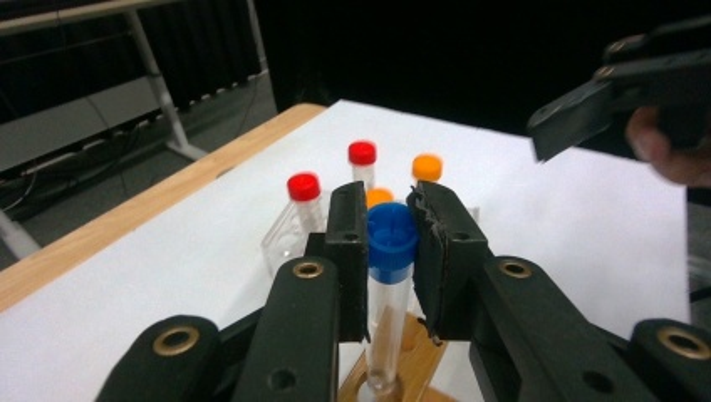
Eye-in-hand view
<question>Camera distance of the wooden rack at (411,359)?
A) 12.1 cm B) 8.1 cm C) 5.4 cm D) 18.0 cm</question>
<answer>D) 18.0 cm</answer>
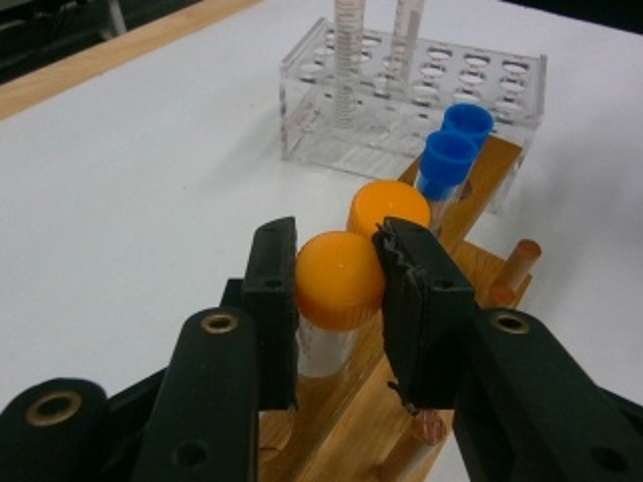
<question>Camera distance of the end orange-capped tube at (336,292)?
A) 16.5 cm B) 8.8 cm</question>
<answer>B) 8.8 cm</answer>
